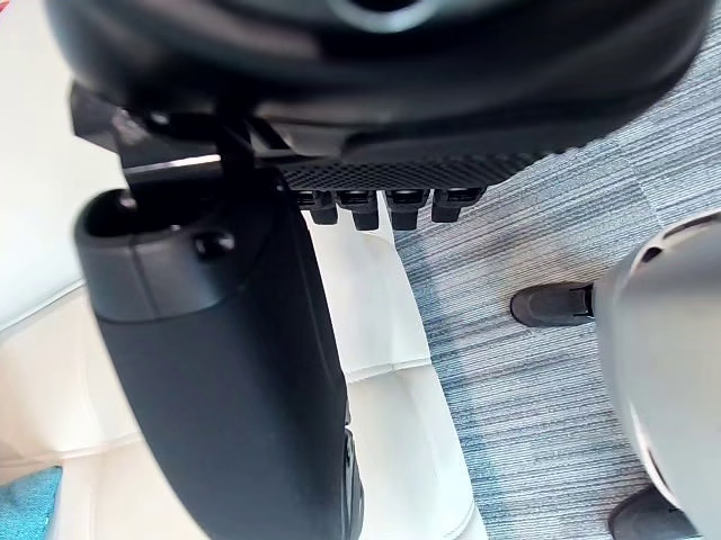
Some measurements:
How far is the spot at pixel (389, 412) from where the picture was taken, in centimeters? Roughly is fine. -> About 33cm.
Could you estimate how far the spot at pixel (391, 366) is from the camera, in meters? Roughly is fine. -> Maybe 0.36m.
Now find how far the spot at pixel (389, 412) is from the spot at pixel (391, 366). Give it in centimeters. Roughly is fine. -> It's about 5cm.
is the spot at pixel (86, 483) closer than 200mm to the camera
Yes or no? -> No.
